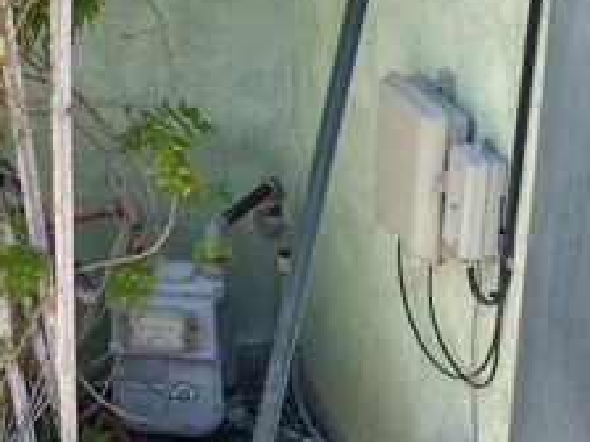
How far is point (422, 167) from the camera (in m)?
1.85
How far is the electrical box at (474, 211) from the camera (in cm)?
170.2
